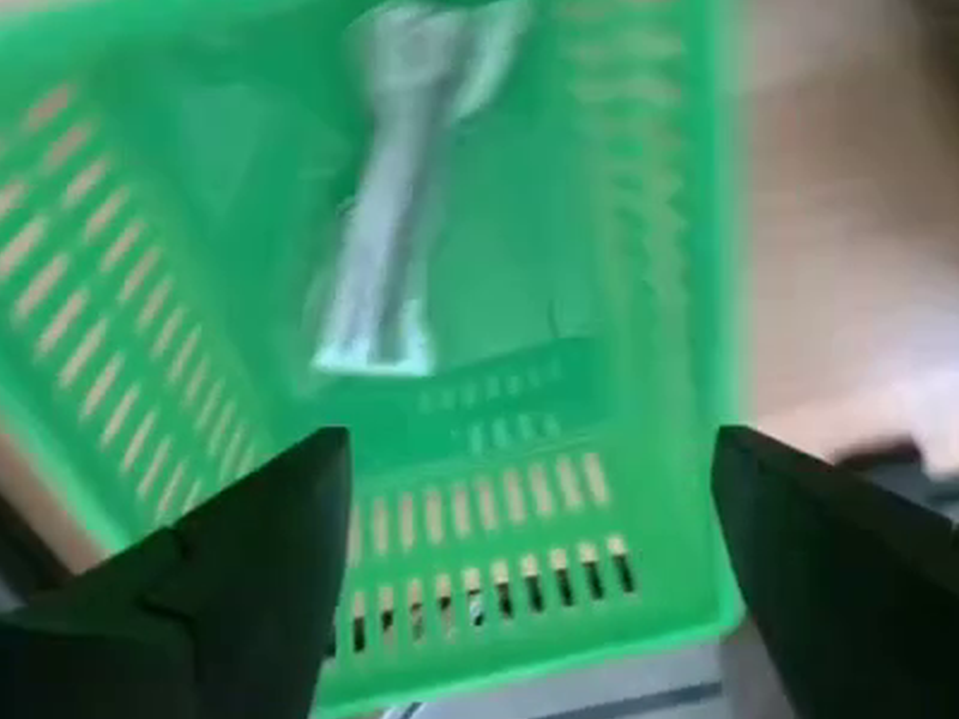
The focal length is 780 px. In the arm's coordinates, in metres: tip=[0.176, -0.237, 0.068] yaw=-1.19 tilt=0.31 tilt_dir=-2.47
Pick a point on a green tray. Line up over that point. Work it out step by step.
Green tray: at (653, 236)
Going straight down, the gripper lands at: (477, 217)
Error right in the picture ≈ 0.026 m
Error up in the picture ≈ 0.012 m (as if seen from straight overhead; perspective puts the point's pixel below the landing spot)
Picture right, in the arm's axes = (cos(yaw), sin(yaw)) = (cos(-1.19), sin(-1.19)) = (0.372, -0.928)
Picture up, in the arm's axes = (-sin(yaw), cos(yaw)) = (0.928, 0.372)
Move = error right × picture right + error up × picture up = 0.026 × (0.372, -0.928) + 0.012 × (0.928, 0.372) = (0.021, -0.020) m
Goal = tip + move = (0.176, -0.237) + (0.021, -0.020) = (0.197, -0.257) m
Length of the move = √(0.021² + (-0.020)²) = 0.029 m
Lined up before moving (within 0.02 m)? 0.029 ≥ 0.02, so no
